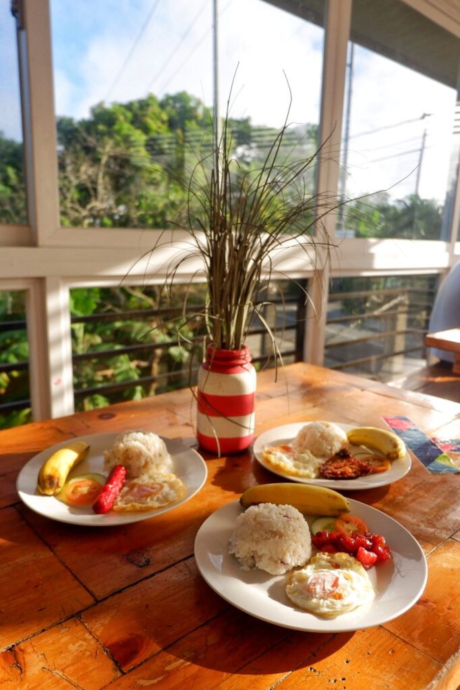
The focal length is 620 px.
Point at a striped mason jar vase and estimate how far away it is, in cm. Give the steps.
Position in the image: (226, 401)
Edges: (223, 454), (228, 350)
Span in the image = √((228 − 223)² + (454 − 350)²) = 104 px
Physical span ≈ 16.6 cm
Depth = focal length × physical span / span in the image = 620 × 16.6 / 104 = 99.0 cm
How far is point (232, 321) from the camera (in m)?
0.990
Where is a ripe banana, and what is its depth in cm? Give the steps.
Position in the image: (297, 498)
Edges: (243, 492), (349, 504)
Span in the image = √((349 − 243)² + (504 − 492)²) = 107 px
Physical span ≈ 13.6 cm
Depth = focal length × physical span / span in the image = 620 × 13.6 / 107 = 78.8 cm
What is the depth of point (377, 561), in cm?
71.6
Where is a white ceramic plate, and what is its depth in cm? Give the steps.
Position in the image: (271, 587)
Edges: (199, 569), (425, 581)
Span in the image = √((425 − 199)² + (581 − 569)²) = 226 px
Physical span ≈ 24.9 cm
Depth = focal length × physical span / span in the image = 620 × 24.9 / 226 = 68.3 cm
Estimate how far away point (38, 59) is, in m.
1.407
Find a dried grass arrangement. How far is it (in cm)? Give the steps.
Position in the image: (245, 234)
Edges: (206, 344), (291, 96)
Span in the image = √((291 − 206)² + (344 − 96)²) = 262 px
Physical span ≈ 41.6 cm
Depth = focal length × physical span / span in the image = 620 × 41.6 / 262 = 98.4 cm
